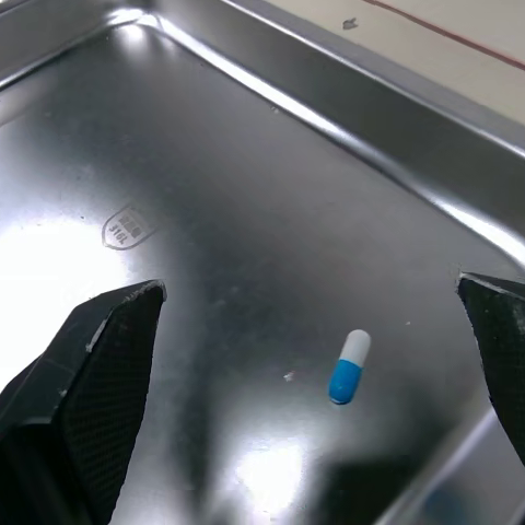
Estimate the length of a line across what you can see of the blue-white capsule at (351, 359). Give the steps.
Real size ≈ 2.3 cm
Opposite edges: (337, 402), (361, 331)
Size in the image = √((361 − 337)² + (402 − 331)²) = 75 px
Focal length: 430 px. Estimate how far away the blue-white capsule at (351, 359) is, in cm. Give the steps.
Distance = focal length × real size ÷ size in the image = 430 × 2.3 ÷ 75 = 13.2 cm
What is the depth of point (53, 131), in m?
0.203
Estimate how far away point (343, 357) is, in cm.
12.6
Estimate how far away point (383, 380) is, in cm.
12.3
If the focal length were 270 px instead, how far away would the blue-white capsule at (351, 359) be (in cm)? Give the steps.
Distance = focal length × real size ÷ size in the image = 270 × 2.3 ÷ 75 = 8.3 cm
